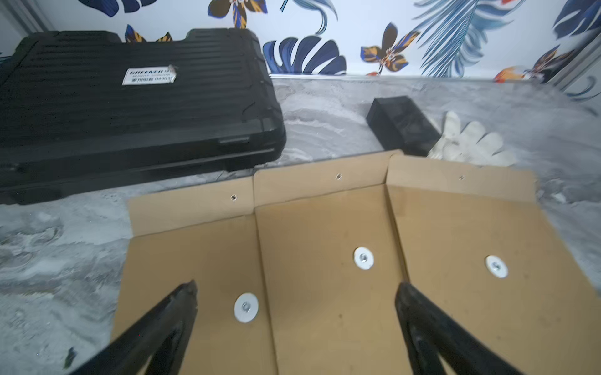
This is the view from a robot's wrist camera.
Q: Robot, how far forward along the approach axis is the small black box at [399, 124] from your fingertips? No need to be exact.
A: 11 inches
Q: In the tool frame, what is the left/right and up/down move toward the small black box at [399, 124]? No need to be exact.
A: Right: 7 inches; up: 0 inches
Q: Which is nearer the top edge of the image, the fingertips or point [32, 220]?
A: Point [32, 220]
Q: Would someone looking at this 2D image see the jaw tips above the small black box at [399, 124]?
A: No
